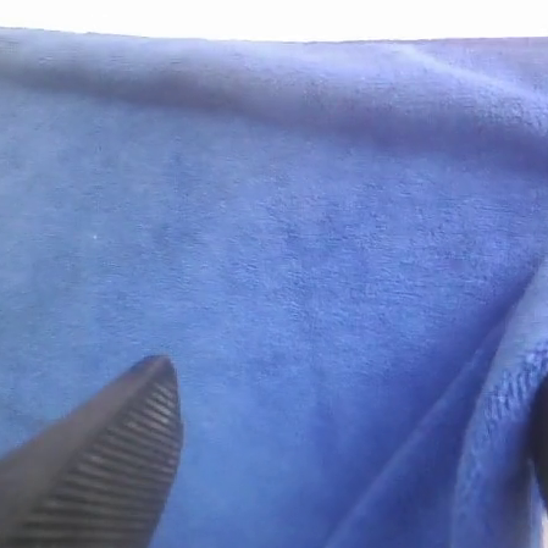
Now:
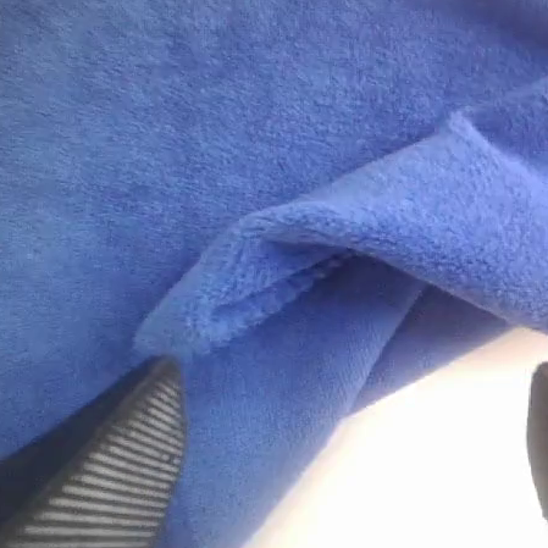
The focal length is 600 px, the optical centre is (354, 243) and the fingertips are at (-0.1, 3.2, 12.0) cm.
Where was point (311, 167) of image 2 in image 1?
[407, 318]
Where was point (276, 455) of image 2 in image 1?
out of view
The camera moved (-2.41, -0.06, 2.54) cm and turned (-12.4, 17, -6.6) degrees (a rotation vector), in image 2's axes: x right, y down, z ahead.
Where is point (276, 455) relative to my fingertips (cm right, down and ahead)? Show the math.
In image 1: out of view, so can't triangulate
Depth ≈ 14.6 cm
Right of the camera = (x - centre x) * depth / focal length = (276 - 354) * 14.6 / 600 = -1.9 cm
Down from the camera = (y - centre y) * depth / focal length = (455 - 243) * 14.6 / 600 = 5.2 cm
From the fingertips = (right, down, depth) - fingertips = (-1.9, 5.2, 14.6) - (-0.1, 3.2, 12.0) = (-1.8, 2.0, 2.6) cm
Between the fingers? no
